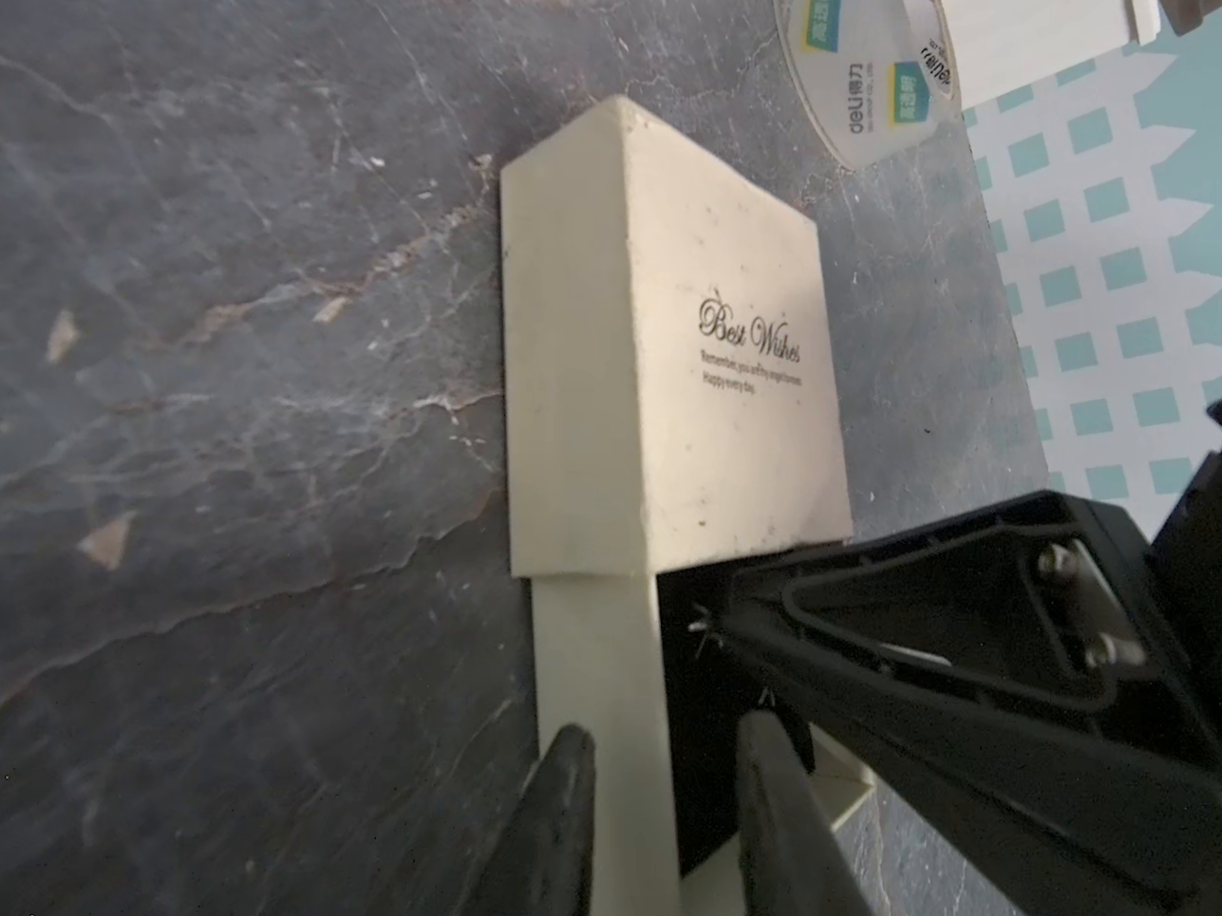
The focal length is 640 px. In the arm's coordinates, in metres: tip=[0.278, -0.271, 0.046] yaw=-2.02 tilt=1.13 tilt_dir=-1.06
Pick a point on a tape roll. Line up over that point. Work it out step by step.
Tape roll: at (858, 31)
Where the gripper would land: (634, 755)
Offset right in the picture ≈ 0.122 m
Offset up in the picture ≈ 0.240 m
Picture right, in the arm's axes = (cos(yaw), sin(yaw)) = (cos(-2.02), sin(-2.02)) = (-0.434, -0.901)
Picture up, in the arm's axes = (-sin(yaw), cos(yaw)) = (0.901, -0.434)
Move = offset right × picture right + offset up × picture up = 0.122 × (-0.434, -0.901) + 0.240 × (0.901, -0.434) = (0.163, -0.214) m
Target = tip + move = (0.278, -0.271) + (0.163, -0.214) = (0.441, -0.485) m
Distance to move = √(0.163² + (-0.214)²) = 0.269 m
Lined up before the move (within 0.02 m)? 0.269 ≥ 0.02, so no
